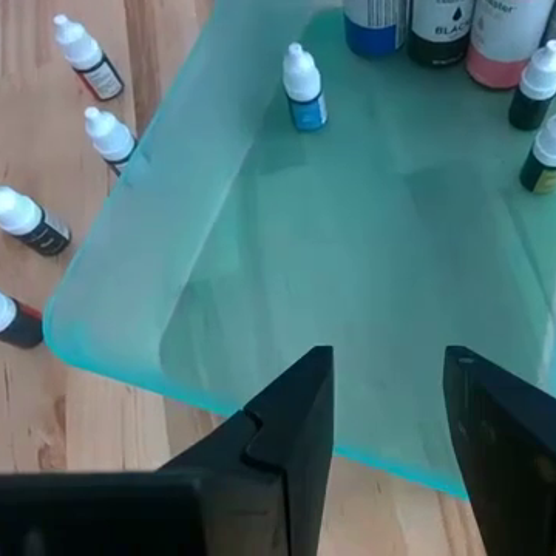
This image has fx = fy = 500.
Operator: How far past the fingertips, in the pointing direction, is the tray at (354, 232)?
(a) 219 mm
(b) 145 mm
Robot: b
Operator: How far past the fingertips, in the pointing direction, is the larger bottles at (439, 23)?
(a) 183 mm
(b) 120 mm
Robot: a
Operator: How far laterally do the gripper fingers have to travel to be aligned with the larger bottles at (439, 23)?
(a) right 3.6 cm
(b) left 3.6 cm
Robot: a
